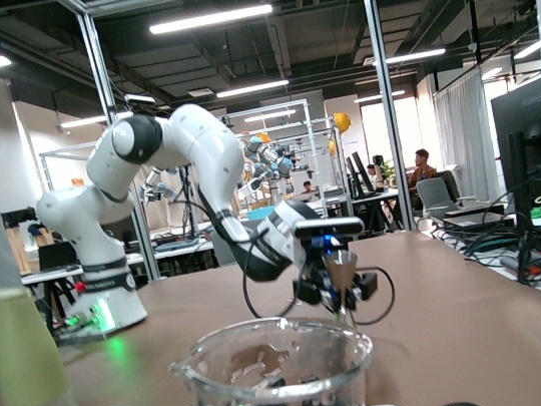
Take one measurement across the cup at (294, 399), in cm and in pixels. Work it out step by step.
True size: about 4.4 cm
Edges: (196, 399), (364, 399)
Apparent size = 364 - 196 = 168 px
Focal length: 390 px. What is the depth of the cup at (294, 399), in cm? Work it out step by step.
Distance from the camera = focal length * true size / apparent size = 390 * 4.4 / 168 = 10.2 cm
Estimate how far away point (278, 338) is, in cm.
13.3
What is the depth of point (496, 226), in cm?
128.8
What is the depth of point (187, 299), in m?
1.261
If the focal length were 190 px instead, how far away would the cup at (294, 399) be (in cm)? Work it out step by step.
Distance from the camera = focal length * true size / apparent size = 190 * 4.4 / 168 = 5.0 cm
